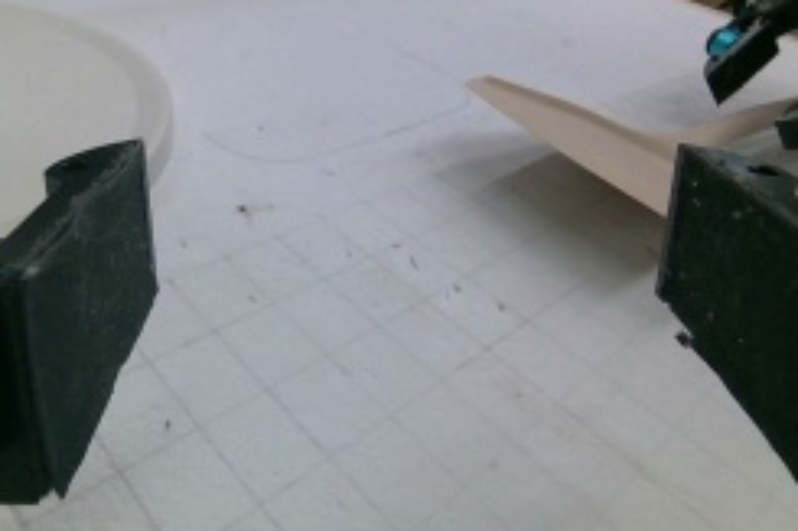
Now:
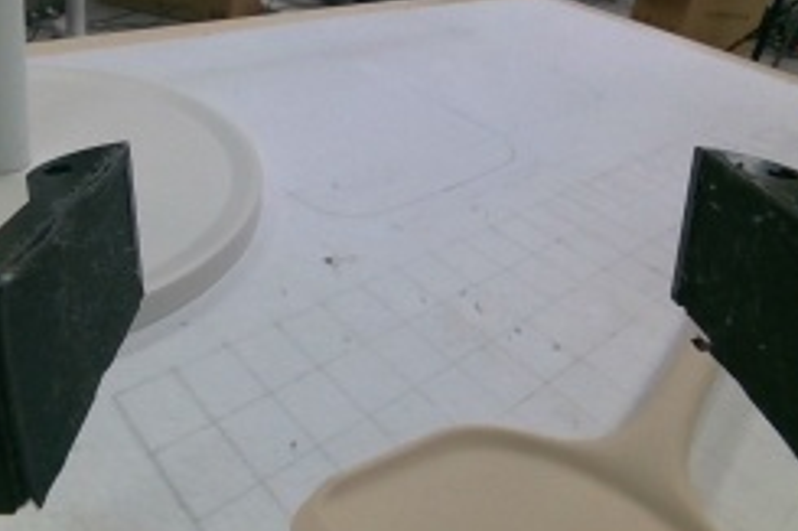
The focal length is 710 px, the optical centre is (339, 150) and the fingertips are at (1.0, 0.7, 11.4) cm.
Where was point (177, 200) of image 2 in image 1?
[67, 137]
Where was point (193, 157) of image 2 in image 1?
[96, 95]
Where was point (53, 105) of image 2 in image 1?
out of view
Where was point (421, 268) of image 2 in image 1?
[351, 218]
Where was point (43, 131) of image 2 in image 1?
out of view
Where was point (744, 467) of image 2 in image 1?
[714, 448]
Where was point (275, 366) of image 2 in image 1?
[162, 329]
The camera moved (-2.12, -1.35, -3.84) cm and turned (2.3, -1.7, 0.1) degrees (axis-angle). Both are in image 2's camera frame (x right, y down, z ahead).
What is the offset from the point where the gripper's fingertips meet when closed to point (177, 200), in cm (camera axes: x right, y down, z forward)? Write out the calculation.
Same point in image 1: (67, 137)
Lens distortion: small
Without the rotation = (67, 137) rotated by (-2.3, 1.7, -0.1) degrees = (91, 166)
Shift in x = 91 - 177 = -86 px
Pixels from centre = 91 - 339 = -248 px
Depth = (focal length * move right - pixels from centre * move ahead) / shift = (710 * (-2.12) - (-248) * (-3.84)) / (-86) = (-1505.2 - 952.32) / (-86) = -2457.52 / (-86) = 28.6 cm
Right of the camera = (x - centre x) * depth / focal length = (177 - 339) * 28.6 / 710 = -6.5 cm
Down from the camera = (y - centre y) * depth / focal length = (200 - 150) * 28.6 / 710 = 2.0 cm
From the fingertips = (right, down, depth) - fingertips = (-6.5, 2.0, 28.6) - (1.0, 0.7, 11.4) = (-7.5, 1.3, 17.2) cm
Between the fingers? no
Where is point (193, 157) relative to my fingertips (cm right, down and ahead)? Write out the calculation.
Same point in image 1: (96, 95)
Lens distortion: small
Without the rotation = (96, 95) rotated by (-2.3, 1.7, -0.1) degrees = (120, 124)
Shift in x = 120 - 193 = -73 px
Pixels from centre = 120 - 339 = -219 px
Depth = (focal length * move right - pixels from centre * move ahead) / shift = (710 * (-2.12) - (-219) * (-3.84)) / (-73) = (-1505.2 - 840.96) / (-73) = -2346.16 / (-73) = 32.1 cm
Right of the camera = (x - centre x) * depth / focal length = (193 - 339) * 32.1 / 710 = -6.6 cm
Down from the camera = (y - centre y) * depth / focal length = (157 - 150) * 32.1 / 710 = 0.3 cm
From the fingertips = (right, down, depth) - fingertips = (-6.6, 0.3, 32.1) - (1.0, 0.7, 11.4) = (-7.6, -0.4, 20.7) cm
Between the fingers? no
